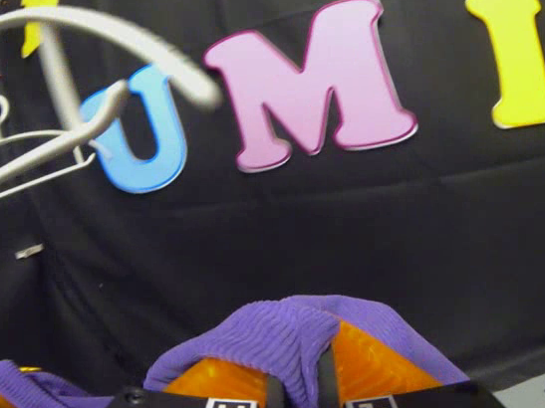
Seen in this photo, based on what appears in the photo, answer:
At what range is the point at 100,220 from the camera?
79.4 centimetres

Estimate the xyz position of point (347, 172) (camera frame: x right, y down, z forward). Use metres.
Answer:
(0.128, -0.060, 0.531)

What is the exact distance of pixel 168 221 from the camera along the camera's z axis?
2.344 ft

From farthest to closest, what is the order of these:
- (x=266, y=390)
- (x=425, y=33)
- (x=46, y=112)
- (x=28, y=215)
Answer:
(x=28, y=215) > (x=46, y=112) > (x=425, y=33) > (x=266, y=390)

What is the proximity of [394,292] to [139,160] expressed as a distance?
64.3cm

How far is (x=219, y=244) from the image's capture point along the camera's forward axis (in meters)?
0.696

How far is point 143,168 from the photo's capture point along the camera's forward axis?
0.673m

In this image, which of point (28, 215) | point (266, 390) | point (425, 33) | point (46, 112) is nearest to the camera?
point (266, 390)

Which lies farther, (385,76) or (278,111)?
(278,111)

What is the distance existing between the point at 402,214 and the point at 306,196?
17.9 cm

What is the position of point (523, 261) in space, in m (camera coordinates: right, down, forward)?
(0.509, 0.154, 0.499)

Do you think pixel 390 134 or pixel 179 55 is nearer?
pixel 390 134

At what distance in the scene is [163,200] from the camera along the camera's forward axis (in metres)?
0.694

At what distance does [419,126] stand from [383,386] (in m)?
0.473

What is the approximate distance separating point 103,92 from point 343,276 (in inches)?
28.00

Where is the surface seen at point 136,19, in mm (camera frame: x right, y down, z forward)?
(-309, -441, 538)

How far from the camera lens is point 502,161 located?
16.92 inches

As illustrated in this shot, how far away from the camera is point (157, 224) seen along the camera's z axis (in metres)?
0.730

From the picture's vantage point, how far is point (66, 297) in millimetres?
898

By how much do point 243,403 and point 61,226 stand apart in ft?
3.309

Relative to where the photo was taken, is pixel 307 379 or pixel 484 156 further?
pixel 484 156

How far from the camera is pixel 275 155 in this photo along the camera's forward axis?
55.9 cm

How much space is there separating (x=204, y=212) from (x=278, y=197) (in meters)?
0.175
